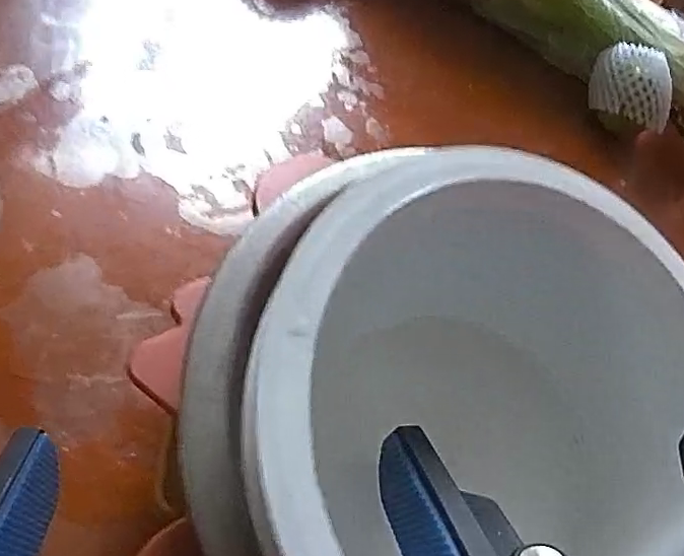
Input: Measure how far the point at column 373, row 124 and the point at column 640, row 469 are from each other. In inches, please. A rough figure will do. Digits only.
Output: 8
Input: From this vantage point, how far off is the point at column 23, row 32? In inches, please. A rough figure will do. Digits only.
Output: 9
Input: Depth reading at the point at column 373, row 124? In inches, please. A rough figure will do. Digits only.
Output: 11
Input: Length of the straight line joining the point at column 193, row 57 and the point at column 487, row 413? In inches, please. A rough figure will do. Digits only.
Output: 8
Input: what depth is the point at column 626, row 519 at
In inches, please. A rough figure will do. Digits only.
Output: 5
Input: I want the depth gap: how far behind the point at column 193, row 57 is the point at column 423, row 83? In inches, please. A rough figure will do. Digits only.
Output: 3
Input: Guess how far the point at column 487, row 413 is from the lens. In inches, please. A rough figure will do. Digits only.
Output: 6
